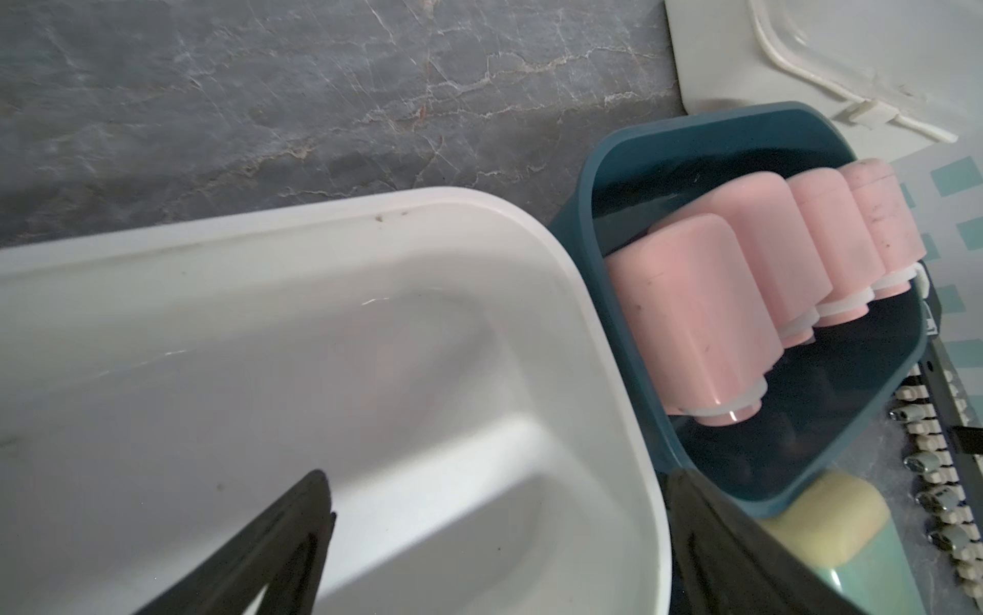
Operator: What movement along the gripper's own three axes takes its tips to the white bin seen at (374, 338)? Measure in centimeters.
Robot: left by 6 cm, up by 0 cm, forward by 7 cm
